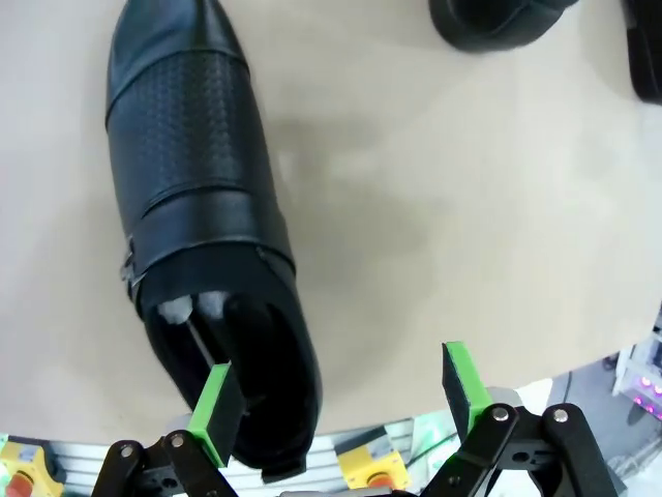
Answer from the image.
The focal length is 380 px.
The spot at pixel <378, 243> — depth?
9.6 in
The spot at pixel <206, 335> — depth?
6.0 in
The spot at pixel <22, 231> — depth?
7.5 in
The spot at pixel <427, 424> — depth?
17.9 in
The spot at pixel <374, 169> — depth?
9.1 in
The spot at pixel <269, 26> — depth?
7.6 in
